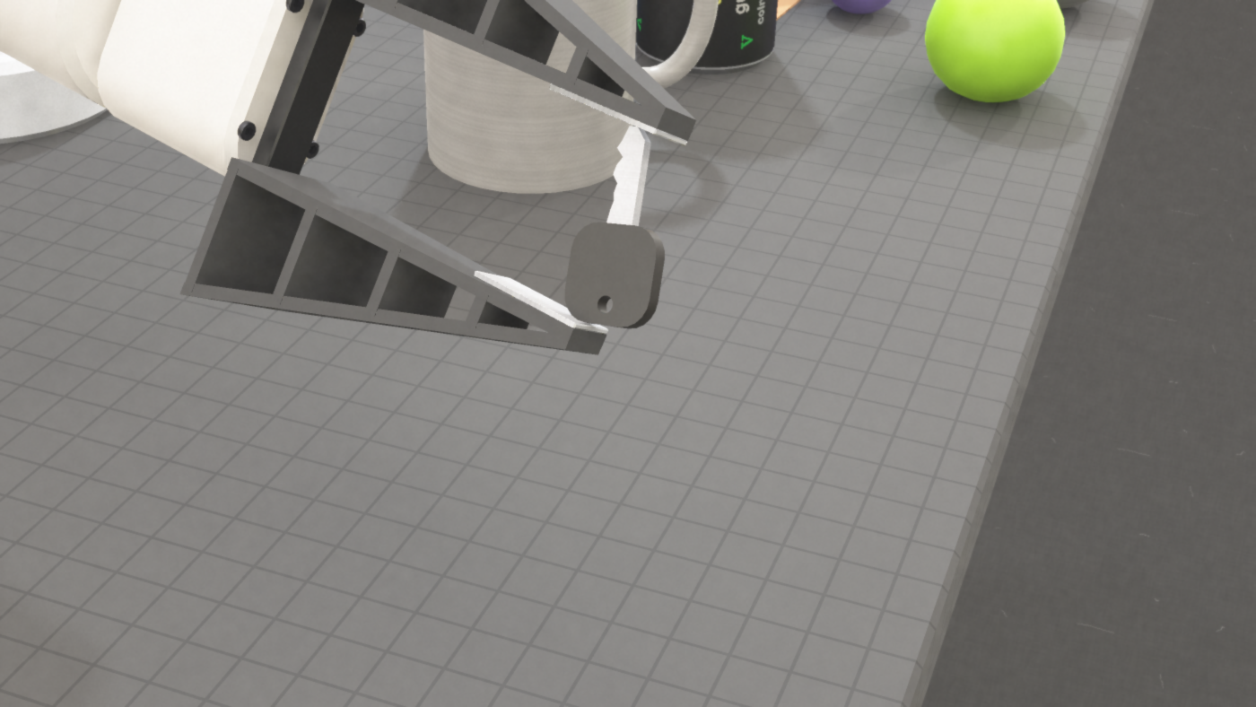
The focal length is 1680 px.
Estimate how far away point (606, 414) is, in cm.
53.4
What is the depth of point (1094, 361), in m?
2.272
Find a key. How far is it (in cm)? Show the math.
Pixel: (618, 251)
Opposite edges: (607, 325), (637, 127)
Size in pixels = sqrt((637 - 607)^2 + (325 - 127)^2) = 200 px
True size ≈ 4.4 cm
Distance = focal length * true size / size in pixels = 1680 * 4.4 / 200 = 37.0 cm
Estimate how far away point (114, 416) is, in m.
0.526
